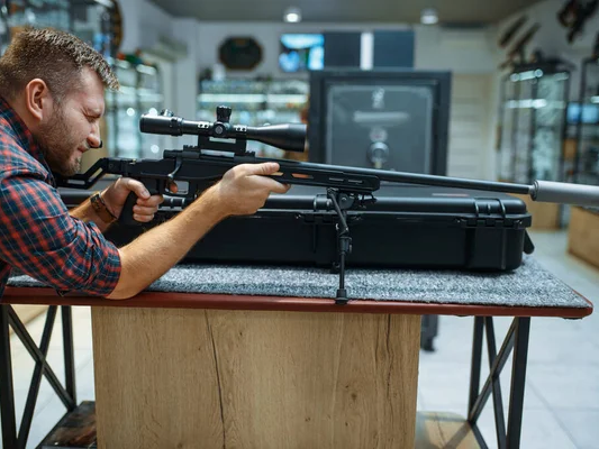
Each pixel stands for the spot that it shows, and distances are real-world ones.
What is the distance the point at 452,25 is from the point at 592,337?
23.9 ft

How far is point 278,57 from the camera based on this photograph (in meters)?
9.64

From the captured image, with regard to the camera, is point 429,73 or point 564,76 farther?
point 564,76

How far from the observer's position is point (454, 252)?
5.26 ft

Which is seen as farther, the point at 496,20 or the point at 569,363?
the point at 496,20

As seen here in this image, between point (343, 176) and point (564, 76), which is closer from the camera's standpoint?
point (343, 176)

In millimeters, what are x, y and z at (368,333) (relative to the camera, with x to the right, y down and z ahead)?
(186, 297, 1530)

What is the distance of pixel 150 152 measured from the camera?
7.36 metres

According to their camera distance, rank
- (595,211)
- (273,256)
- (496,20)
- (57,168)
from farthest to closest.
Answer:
(496,20) > (595,211) > (273,256) > (57,168)

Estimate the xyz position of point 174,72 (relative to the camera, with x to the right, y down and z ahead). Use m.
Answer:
(-2.06, -2.51, 9.24)

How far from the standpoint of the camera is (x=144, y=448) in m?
1.62

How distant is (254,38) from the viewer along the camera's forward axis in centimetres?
961

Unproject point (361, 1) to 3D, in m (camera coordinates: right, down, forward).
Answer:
(0.86, -3.10, 7.84)

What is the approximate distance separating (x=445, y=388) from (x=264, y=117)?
23.4ft

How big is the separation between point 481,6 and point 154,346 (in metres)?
8.05

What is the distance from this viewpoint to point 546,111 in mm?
7317

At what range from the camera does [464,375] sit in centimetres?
293

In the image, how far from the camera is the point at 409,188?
198 cm

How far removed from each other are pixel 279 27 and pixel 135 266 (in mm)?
9046

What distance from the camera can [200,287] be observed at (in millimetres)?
1444

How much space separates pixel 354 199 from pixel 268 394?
23.9 inches

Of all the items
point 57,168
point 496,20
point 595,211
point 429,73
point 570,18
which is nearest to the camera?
point 57,168

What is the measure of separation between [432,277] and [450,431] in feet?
3.38
